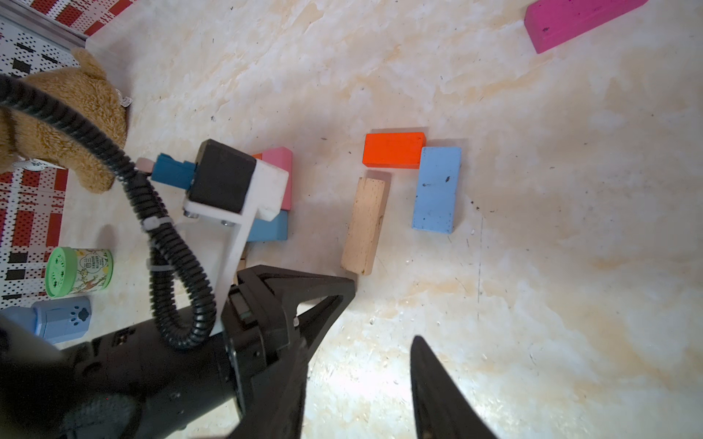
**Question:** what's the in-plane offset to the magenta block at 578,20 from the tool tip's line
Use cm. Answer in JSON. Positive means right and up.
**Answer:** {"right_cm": 14.5, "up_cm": 12.3}

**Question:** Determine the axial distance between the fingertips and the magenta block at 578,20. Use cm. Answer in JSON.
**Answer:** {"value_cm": 13.5}

